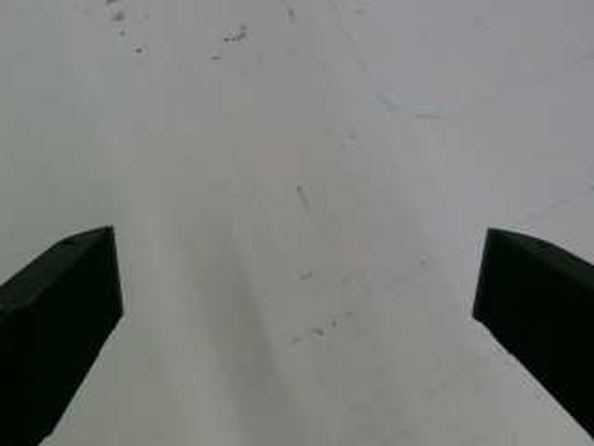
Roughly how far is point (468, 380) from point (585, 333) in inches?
6.05

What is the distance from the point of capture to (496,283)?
0.314 feet

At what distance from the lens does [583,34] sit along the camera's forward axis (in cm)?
26.3

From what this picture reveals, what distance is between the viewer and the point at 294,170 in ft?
0.702

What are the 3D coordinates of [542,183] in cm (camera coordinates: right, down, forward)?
(13.7, -2.2, 24.0)

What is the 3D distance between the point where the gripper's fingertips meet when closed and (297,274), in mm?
94

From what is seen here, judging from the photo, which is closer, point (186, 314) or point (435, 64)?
point (186, 314)

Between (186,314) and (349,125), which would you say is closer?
(186,314)

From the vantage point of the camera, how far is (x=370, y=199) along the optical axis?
0.219m

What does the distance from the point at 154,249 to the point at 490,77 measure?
0.214 m

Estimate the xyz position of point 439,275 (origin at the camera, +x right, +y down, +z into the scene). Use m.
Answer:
(0.074, 0.028, 0.219)

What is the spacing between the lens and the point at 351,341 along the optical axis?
0.204m

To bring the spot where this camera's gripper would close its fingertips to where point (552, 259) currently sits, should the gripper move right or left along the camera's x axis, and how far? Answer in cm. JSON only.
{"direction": "right", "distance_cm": 5.1}

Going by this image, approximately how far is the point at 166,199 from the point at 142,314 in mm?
58

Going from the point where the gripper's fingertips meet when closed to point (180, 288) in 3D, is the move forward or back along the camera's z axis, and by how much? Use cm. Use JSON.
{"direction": "forward", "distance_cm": 8.0}

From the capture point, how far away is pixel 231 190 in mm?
206

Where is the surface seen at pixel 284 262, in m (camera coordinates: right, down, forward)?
(-0.007, 0.020, 0.205)

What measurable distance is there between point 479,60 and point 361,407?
0.206 metres

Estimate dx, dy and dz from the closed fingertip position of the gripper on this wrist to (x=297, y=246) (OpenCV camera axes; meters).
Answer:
(0.002, 0.005, 0.095)

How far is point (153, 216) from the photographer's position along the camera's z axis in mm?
196

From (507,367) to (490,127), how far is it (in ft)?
0.428

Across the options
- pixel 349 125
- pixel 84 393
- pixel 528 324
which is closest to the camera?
pixel 528 324

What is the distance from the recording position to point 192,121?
0.208 meters

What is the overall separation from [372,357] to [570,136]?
174mm

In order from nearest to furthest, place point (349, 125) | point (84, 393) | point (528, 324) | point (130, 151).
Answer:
point (528, 324) < point (84, 393) < point (130, 151) < point (349, 125)

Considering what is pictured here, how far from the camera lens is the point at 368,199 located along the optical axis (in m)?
0.219
